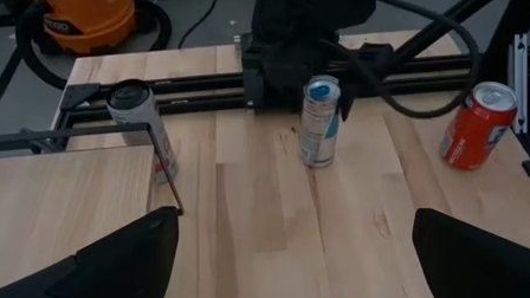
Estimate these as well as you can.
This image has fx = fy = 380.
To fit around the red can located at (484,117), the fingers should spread 6.3 centimeters.
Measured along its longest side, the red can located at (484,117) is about 12.7 centimeters.
